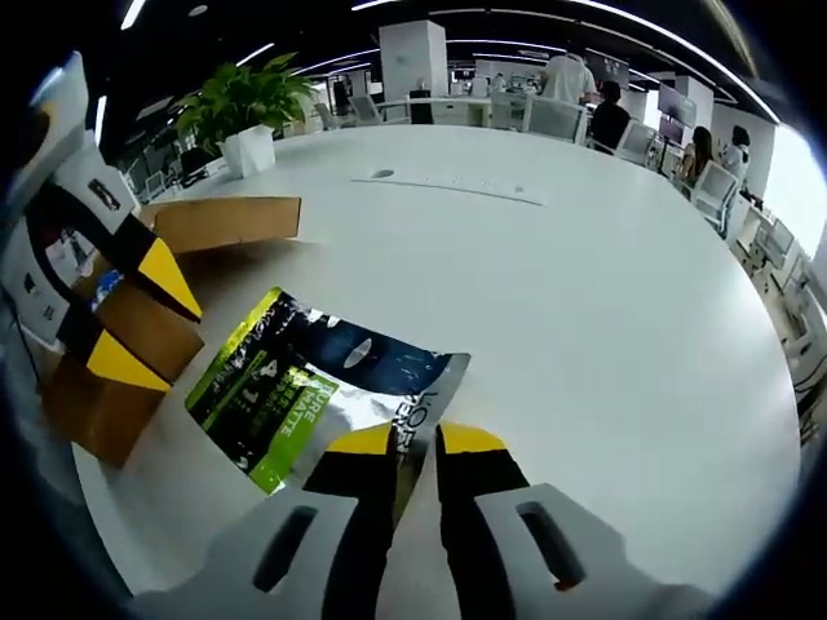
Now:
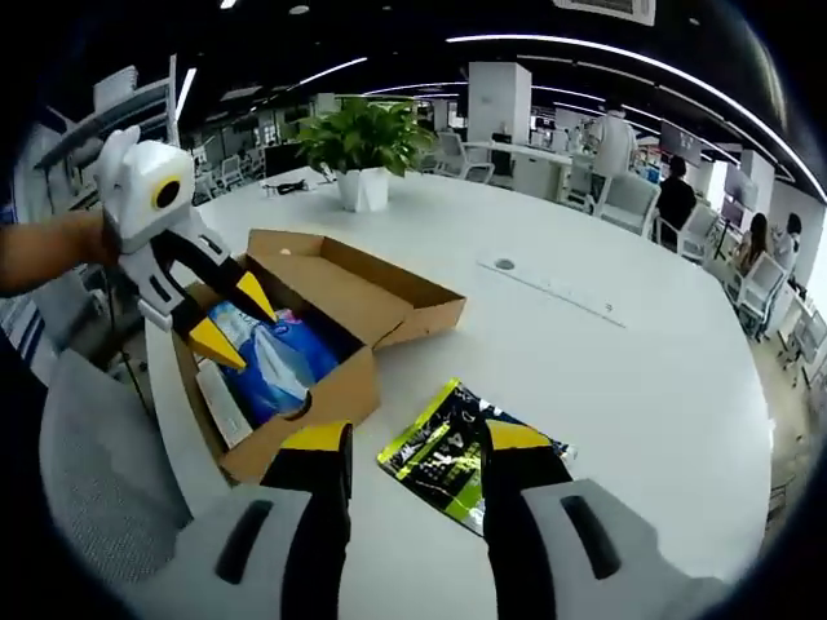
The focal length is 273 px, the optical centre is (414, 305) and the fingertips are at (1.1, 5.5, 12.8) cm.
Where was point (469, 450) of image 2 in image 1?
[283, 380]
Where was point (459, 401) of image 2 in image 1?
[281, 316]
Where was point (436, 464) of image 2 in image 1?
[241, 405]
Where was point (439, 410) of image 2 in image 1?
[255, 332]
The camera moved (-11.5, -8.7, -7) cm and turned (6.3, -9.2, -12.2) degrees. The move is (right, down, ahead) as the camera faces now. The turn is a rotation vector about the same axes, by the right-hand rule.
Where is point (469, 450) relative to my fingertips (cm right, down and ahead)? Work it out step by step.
Same point in image 1: (283, 380)
Lens distortion: too large to triangulate
Depth ≈ 22.4 cm
Right of the camera ≈ 5.1 cm
Down from the camera ≈ 13.4 cm
From the fingertips = (right, down, depth) − fingertips = (5.1, 13.4, 22.4) − (1.1, 5.5, 12.8) = (4.0, 7.9, 9.6) cm
Between the fingers? no
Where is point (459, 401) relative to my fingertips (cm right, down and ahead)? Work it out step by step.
Same point in image 1: (281, 316)
Lens distortion: too large to triangulate
Depth ≈ 26.6 cm
Right of the camera ≈ 4.6 cm
Down from the camera ≈ 9.8 cm
From the fingertips = (right, down, depth) − fingertips = (4.6, 9.8, 26.6) − (1.1, 5.5, 12.8) = (3.5, 4.3, 13.8) cm
Between the fingers? no
